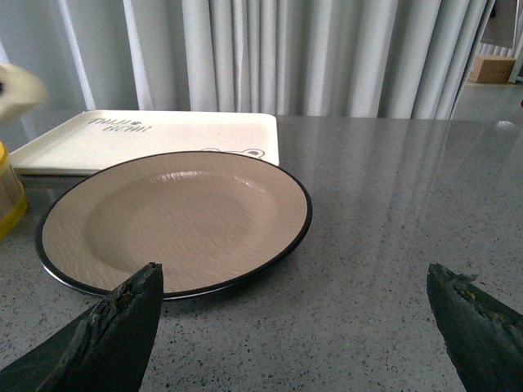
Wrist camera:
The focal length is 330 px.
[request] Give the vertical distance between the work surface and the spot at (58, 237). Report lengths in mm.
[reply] 47
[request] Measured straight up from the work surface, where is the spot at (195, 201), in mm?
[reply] 26
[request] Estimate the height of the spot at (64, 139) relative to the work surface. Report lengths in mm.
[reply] 0
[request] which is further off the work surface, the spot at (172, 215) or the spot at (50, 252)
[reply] spot at (50, 252)
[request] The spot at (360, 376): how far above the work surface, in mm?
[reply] 0
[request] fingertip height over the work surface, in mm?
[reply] 123
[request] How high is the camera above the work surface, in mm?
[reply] 192
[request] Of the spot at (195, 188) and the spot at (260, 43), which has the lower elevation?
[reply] spot at (195, 188)
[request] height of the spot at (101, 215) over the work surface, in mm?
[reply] 37
